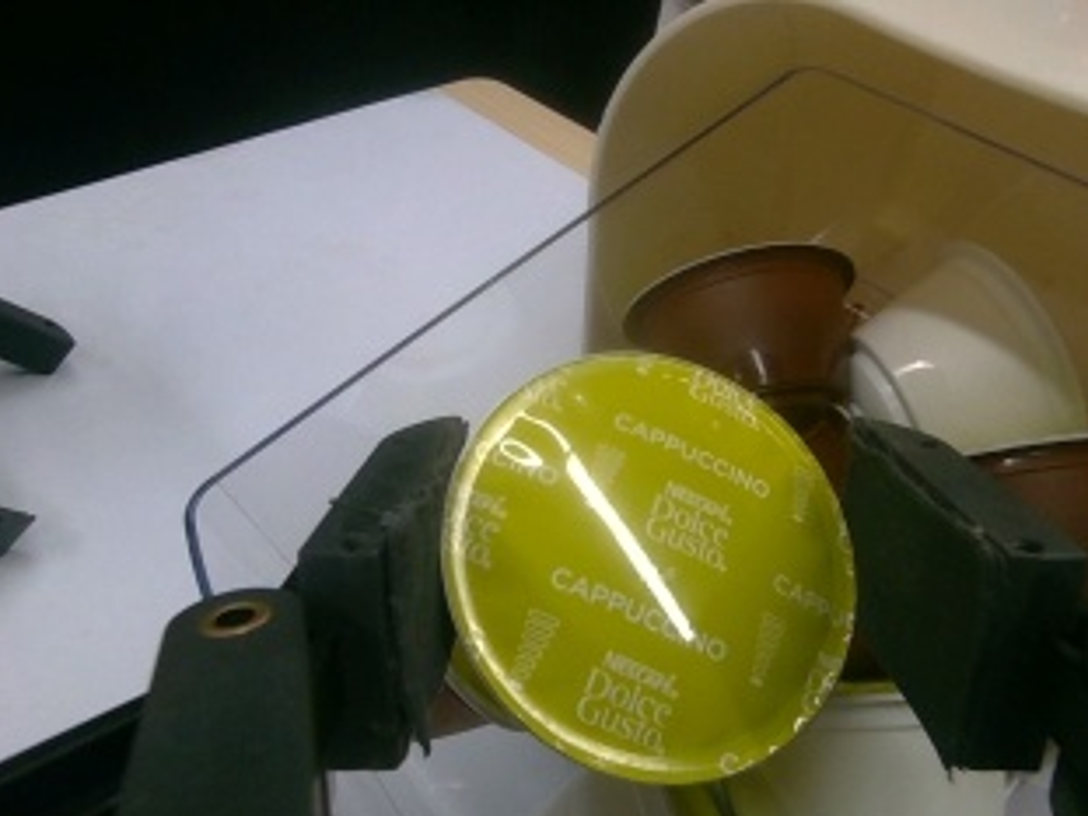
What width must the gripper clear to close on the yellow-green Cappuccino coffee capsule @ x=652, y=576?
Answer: about 49 mm
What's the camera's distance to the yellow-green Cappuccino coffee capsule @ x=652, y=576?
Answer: about 88 mm
